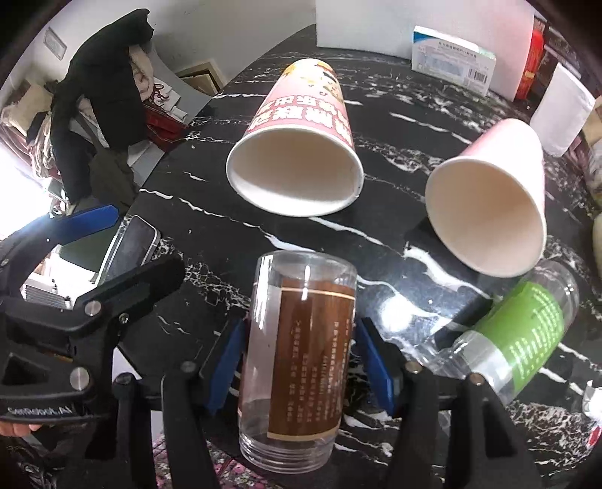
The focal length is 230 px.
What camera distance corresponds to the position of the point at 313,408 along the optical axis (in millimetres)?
91

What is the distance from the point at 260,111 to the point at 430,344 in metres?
0.20

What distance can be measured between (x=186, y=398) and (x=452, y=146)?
0.905ft

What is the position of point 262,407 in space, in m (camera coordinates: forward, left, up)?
(0.091, 0.017, -0.069)

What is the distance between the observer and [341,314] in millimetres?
105

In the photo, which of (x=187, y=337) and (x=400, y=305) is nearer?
(x=400, y=305)

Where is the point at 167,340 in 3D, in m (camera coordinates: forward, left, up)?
(0.183, 0.123, -0.076)

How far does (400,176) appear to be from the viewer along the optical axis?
0.586 ft

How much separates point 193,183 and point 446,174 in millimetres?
243

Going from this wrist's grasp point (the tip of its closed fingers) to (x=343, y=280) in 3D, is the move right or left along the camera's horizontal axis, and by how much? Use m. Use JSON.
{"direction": "right", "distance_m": 0.020}

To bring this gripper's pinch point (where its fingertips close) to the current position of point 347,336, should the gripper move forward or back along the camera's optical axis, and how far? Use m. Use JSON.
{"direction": "back", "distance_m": 0.022}

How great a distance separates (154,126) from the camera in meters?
0.59

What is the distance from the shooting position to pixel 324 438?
0.09 m

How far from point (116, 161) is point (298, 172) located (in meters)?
0.77

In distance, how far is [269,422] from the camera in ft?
0.29

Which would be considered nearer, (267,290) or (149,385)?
(149,385)

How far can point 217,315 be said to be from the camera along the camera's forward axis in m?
0.18

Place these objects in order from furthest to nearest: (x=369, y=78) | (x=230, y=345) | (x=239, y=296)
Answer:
(x=369, y=78)
(x=239, y=296)
(x=230, y=345)

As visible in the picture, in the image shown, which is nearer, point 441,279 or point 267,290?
point 267,290

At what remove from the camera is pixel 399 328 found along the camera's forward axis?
145 millimetres

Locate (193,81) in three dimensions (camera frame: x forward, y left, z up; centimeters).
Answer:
(69.8, 45.7, 77.4)

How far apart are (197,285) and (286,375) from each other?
5.23 inches

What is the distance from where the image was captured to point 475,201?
0.347 ft

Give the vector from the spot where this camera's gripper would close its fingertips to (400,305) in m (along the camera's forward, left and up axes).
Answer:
(0.021, -0.070, 0.005)

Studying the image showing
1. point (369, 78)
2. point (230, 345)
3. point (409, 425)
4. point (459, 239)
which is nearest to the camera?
point (409, 425)

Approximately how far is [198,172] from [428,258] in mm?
249

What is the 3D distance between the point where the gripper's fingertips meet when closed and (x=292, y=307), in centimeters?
3.2
